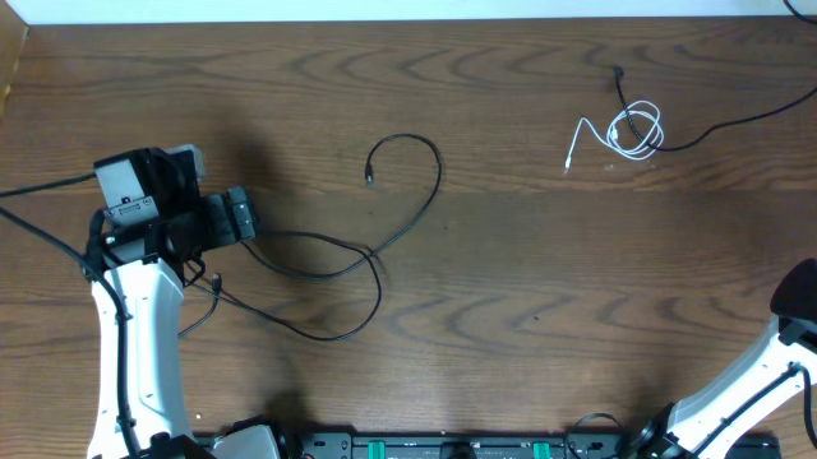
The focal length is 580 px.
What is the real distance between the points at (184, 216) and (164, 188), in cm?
4.7
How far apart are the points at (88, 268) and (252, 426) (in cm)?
27.8
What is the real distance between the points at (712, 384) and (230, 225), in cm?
58.7
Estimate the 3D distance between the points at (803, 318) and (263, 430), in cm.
56.1
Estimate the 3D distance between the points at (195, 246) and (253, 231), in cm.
8.0
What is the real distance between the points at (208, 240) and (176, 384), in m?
0.259
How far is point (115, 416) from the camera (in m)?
0.427
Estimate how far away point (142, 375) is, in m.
0.447
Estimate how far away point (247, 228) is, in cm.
73.0
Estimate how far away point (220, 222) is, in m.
0.709
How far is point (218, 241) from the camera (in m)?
0.714
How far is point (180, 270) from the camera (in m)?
0.565
